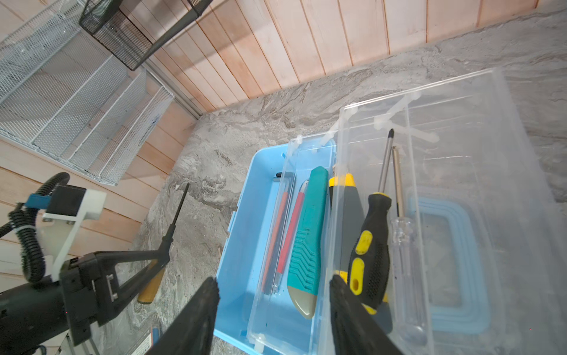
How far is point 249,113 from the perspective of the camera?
61.0 cm

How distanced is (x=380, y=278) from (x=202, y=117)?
79.1 cm

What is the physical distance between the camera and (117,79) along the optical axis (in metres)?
0.60

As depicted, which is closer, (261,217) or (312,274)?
(312,274)

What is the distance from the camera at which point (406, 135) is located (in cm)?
18.9

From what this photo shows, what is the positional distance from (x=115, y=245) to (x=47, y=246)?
546mm

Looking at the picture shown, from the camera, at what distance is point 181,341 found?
0.06m

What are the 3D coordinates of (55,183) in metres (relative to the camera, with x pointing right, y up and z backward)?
(-0.266, -0.012, -0.246)

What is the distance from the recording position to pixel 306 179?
0.36m

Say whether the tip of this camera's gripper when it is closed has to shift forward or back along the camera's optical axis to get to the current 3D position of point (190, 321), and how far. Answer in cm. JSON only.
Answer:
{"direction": "back", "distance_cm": 2.7}

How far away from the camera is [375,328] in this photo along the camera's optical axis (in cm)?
6.3

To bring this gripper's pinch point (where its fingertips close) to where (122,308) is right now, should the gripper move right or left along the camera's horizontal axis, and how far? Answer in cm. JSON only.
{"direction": "left", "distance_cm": 16.1}

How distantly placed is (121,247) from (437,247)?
82.6cm

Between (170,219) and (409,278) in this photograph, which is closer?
(409,278)

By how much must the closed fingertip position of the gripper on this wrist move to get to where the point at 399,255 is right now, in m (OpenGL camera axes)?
(0.095, -0.005, -0.049)

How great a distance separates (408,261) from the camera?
5.45 inches

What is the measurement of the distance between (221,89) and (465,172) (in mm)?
682

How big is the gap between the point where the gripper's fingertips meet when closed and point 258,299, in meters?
0.24

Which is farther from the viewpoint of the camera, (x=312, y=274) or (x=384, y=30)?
(x=384, y=30)

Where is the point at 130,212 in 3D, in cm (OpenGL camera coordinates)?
(-47.6, -12.6, -68.1)

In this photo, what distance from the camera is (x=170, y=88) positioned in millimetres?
759

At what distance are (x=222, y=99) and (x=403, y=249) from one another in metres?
0.73

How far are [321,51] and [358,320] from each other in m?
0.54

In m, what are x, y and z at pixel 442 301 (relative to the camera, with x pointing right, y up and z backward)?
(0.178, -0.122, -0.203)

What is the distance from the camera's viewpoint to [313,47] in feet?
1.59

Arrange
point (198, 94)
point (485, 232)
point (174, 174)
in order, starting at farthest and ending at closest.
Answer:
point (198, 94), point (174, 174), point (485, 232)

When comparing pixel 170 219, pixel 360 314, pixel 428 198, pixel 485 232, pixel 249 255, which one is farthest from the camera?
pixel 170 219
